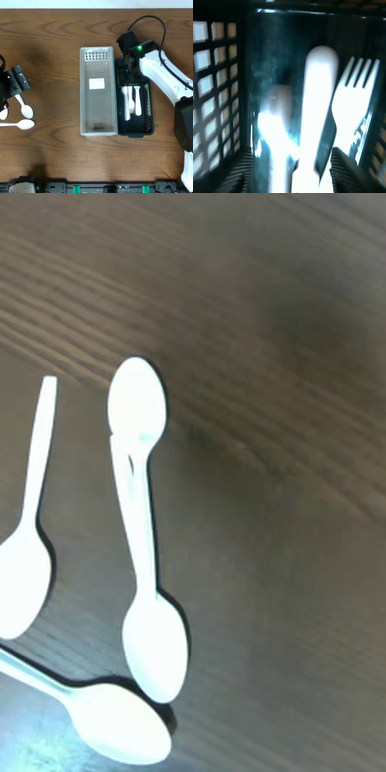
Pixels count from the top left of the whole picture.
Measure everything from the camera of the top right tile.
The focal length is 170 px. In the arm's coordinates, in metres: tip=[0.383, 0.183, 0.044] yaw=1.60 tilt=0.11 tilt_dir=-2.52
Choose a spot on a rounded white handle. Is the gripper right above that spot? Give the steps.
Rounded white handle: at (319, 107)
Going straight down, the gripper lands at: (294, 117)
Error right in the image ≈ 0.019 m
Error up in the image ≈ 0.011 m
Image right, in the arm's axes = (cos(yaw), sin(yaw)) = (cos(1.60), sin(1.60)) = (-0.029, 1.000)
Image up, in the arm's axes = (-sin(yaw), cos(yaw)) = (-1.000, -0.029)
Move = error right × image right + error up × image up = 0.019 × (-0.029, 1.000) + 0.011 × (-1.000, -0.029) = (-0.012, 0.019) m
Goal = tip + move = (0.383, 0.183) + (-0.012, 0.019) = (0.371, 0.202) m
Distance to move = √((-0.012)² + 0.019²) = 0.022 m
Lined up (within 0.02 m)? 0.022 ≥ 0.02, so no
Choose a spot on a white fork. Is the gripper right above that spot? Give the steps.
White fork: at (352, 100)
Going straight down, the gripper lands at: (294, 117)
Error right in the image ≈ 0.044 m
Error up in the image ≈ 0.016 m
Image right, in the arm's axes = (cos(yaw), sin(yaw)) = (cos(1.60), sin(1.60)) = (-0.029, 1.000)
Image up, in the arm's axes = (-sin(yaw), cos(yaw)) = (-1.000, -0.029)
Move = error right × image right + error up × image up = 0.044 × (-0.029, 1.000) + 0.016 × (-1.000, -0.029) = (-0.017, 0.044) m
Goal = tip + move = (0.383, 0.183) + (-0.017, 0.044) = (0.366, 0.227) m
Distance to move = √((-0.017)² + 0.044²) = 0.047 m
Lined up (within 0.02 m)? 0.047 ≥ 0.02, so no
